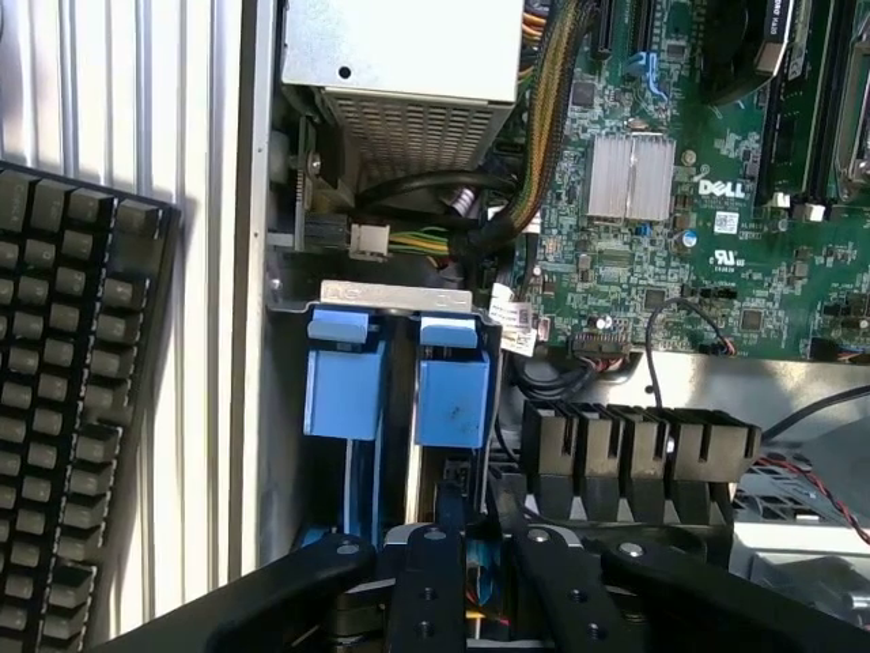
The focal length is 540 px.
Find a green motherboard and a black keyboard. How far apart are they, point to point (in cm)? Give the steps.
Green motherboard: at (780, 278), depth: about 30.2 cm
Black keyboard: at (86, 250), depth: about 27.3 cm
Gap across the image: about 37.7 cm
Depth gap = 30.2 - 27.3 = 2.9 cm
Total distance = sqrt(gap across the image^2 + depth gap^2) = sqrt(37.7^2 + 2.9^2) = 37.8 cm
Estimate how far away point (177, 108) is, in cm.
30.1
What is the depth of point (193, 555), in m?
0.339
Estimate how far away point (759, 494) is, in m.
0.265
